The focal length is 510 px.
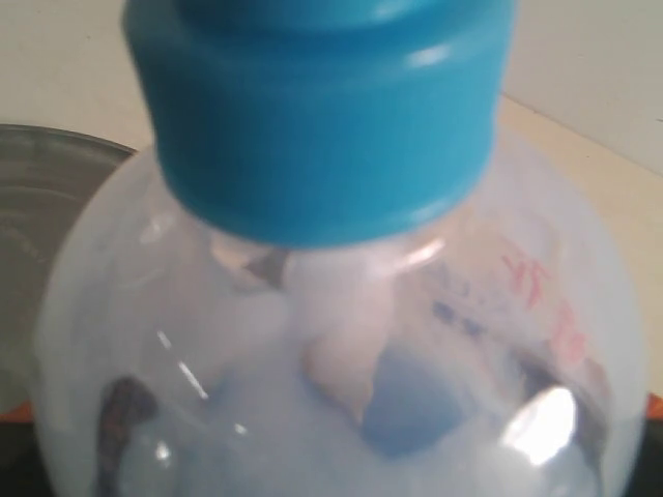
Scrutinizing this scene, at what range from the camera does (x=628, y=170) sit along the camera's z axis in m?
0.438

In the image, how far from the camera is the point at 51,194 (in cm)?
26.5

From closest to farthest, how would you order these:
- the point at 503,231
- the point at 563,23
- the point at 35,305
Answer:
the point at 35,305 < the point at 503,231 < the point at 563,23

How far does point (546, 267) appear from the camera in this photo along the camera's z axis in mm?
335

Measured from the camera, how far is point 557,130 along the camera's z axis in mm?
450

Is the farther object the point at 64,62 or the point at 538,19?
the point at 538,19

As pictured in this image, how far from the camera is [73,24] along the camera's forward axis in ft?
1.195

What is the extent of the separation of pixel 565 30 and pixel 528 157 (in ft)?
0.353

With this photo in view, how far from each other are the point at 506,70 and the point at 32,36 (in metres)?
0.351

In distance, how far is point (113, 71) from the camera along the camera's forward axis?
1.129 feet

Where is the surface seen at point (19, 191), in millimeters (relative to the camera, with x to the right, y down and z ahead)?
(-157, -19, 261)

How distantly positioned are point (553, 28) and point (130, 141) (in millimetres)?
340

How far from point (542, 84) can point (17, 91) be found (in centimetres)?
40.2

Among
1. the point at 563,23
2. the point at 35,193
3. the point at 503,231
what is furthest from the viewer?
the point at 563,23

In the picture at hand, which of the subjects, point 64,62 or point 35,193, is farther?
point 64,62

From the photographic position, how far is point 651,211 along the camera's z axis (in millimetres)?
407

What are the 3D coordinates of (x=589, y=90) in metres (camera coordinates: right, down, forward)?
(0.220, -0.117, 0.436)

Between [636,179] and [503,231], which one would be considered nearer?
[503,231]

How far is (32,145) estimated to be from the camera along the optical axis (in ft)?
0.899

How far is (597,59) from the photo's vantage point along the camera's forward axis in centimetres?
41.8

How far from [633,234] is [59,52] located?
16.69 inches

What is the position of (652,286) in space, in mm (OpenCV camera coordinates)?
(219, 39, 351)
